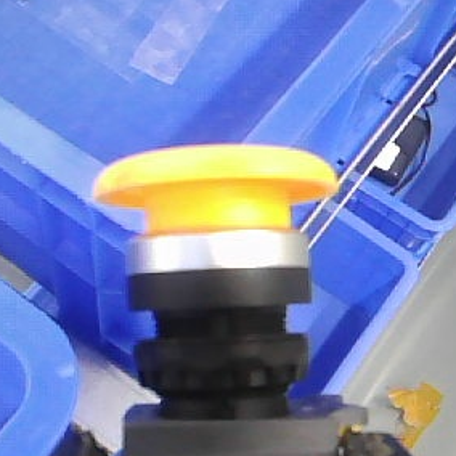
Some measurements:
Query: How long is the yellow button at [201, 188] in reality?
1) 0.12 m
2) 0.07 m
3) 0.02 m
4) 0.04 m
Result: 4) 0.04 m
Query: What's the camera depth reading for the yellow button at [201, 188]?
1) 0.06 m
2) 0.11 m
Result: 2) 0.11 m
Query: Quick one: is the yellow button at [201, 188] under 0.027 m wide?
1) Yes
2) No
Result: 1) Yes
